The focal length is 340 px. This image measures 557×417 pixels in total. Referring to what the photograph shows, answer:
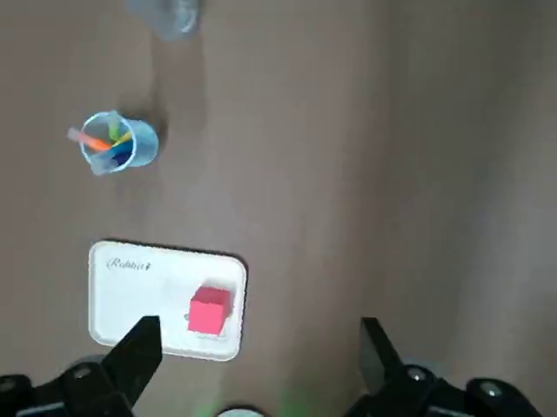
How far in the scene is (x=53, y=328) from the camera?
0.690 metres

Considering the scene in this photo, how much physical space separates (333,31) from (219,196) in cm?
34.6

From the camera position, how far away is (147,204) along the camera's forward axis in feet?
2.078

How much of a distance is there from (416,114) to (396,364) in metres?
0.562

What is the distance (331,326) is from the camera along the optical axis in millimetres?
664

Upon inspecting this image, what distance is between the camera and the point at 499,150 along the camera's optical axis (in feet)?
1.927

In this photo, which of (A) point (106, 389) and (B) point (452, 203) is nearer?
(A) point (106, 389)

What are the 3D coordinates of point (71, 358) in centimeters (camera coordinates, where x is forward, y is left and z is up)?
(70.1, 43.6, -30.5)

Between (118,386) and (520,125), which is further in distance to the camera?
(520,125)

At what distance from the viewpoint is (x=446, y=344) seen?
65.9 cm

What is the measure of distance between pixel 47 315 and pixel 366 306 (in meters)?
0.646

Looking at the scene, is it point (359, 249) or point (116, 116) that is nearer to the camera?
point (116, 116)

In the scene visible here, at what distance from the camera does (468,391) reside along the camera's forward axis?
9.3 cm

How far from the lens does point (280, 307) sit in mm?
661

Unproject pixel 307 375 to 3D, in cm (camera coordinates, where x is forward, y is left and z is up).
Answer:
(68.6, -5.7, -33.2)

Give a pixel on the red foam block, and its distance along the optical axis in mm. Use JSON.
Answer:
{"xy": [211, 311], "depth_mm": 600}

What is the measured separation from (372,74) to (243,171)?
280mm

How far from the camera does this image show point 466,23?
552 millimetres
